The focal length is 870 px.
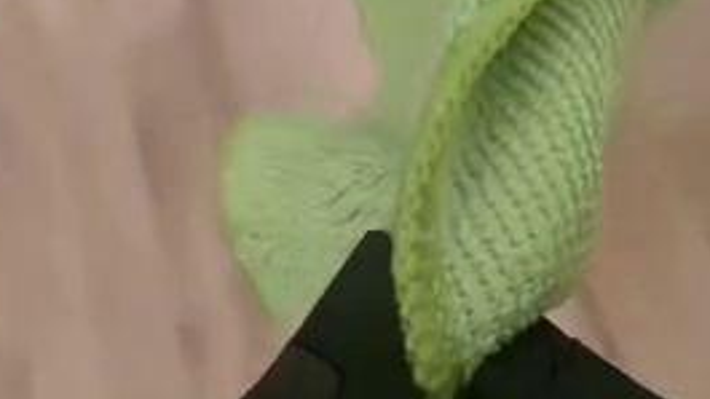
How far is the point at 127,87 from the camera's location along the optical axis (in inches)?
18.35

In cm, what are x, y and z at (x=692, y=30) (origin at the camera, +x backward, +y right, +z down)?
(-35.0, 13.7, -6.9)

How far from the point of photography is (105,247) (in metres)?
0.448

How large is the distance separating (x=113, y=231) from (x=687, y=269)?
27.6 centimetres

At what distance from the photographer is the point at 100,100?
472mm

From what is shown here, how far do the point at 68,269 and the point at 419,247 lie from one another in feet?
1.323

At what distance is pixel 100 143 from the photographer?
465 millimetres

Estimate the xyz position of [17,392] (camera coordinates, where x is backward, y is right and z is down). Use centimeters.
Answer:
(-45.1, -17.4, 9.8)

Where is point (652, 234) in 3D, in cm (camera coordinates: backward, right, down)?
(-34.1, 11.5, 1.3)

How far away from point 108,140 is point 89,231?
0.050 metres

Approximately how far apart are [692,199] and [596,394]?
0.292 meters

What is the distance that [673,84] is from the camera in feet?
1.144

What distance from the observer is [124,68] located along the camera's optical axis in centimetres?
47.0

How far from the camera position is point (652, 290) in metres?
0.337

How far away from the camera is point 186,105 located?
1.466 ft

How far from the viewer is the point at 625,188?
1.143 feet

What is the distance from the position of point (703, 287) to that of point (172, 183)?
252 mm

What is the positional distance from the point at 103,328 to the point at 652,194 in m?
0.269
